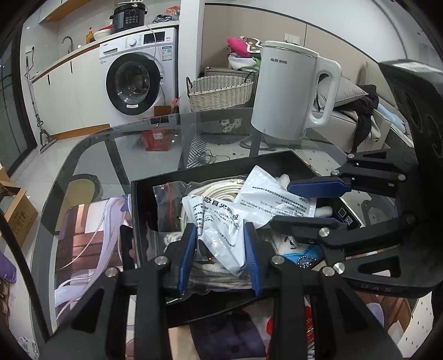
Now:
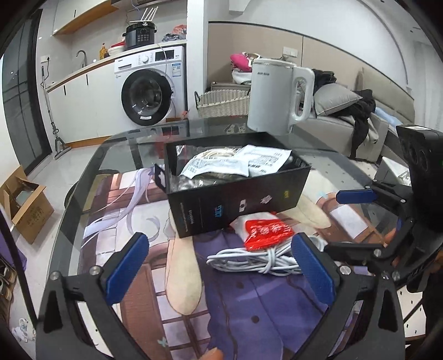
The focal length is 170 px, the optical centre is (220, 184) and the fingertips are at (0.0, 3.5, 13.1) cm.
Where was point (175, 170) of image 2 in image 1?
[156, 219]
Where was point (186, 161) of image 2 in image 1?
[171, 203]
